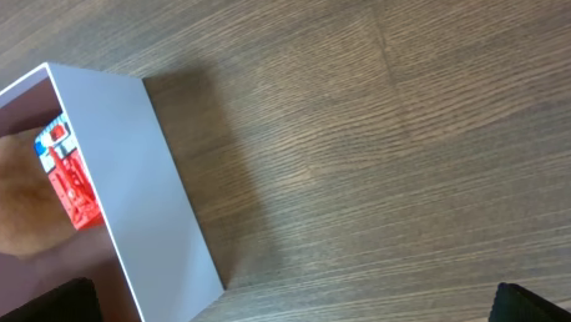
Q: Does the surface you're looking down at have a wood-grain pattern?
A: Yes, it does.
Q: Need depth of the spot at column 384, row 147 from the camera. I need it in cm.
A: The distance from the camera to the spot at column 384, row 147 comes out to 28.0 cm.
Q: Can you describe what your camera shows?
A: A pale-sided open box holding a rounded brown object and a small red, white and blue item sits at the left on a wood-grain surface, with dark gripper tips at the lower corners.
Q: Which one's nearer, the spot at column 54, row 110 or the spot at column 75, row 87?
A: From the camera's viewpoint, the closer of the spot at column 54, row 110 and the spot at column 75, row 87 is the spot at column 75, row 87.
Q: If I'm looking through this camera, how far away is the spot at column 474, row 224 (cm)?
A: Measured from the camera, the spot at column 474, row 224 is 26.5 cm away.
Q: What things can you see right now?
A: I can see an open box, a rounded brown object, a small red, white and blue item, a wood-grain surface and two dark gripper tips.
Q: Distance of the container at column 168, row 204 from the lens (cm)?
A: The depth of the container at column 168, row 204 is 31.3 cm.
